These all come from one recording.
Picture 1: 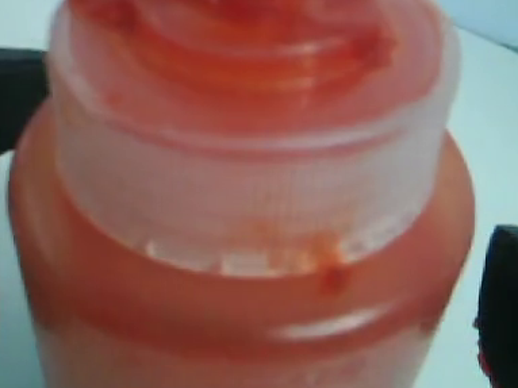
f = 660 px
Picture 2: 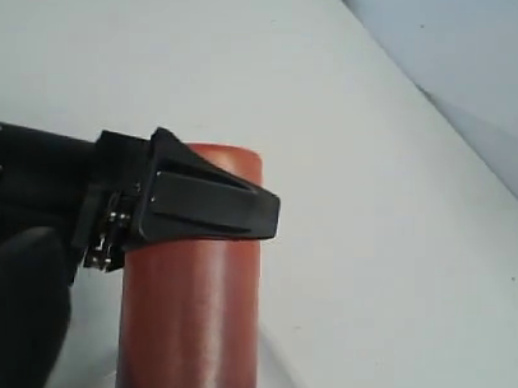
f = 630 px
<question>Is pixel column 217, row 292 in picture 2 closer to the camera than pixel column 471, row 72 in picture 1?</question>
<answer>yes</answer>
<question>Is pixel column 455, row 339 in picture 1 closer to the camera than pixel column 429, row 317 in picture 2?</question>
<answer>yes</answer>
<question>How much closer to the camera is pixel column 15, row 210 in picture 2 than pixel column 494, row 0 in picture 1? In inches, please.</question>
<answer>4.0 inches</answer>
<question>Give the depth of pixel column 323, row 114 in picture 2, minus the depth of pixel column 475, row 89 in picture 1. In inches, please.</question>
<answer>12.5 inches</answer>
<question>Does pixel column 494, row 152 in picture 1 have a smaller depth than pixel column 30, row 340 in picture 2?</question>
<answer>no</answer>
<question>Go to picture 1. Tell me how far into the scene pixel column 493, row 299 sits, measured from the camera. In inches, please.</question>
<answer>4.1 inches</answer>
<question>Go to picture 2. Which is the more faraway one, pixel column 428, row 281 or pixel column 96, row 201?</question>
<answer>pixel column 428, row 281</answer>
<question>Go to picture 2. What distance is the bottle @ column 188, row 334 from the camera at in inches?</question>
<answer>12.0 inches</answer>
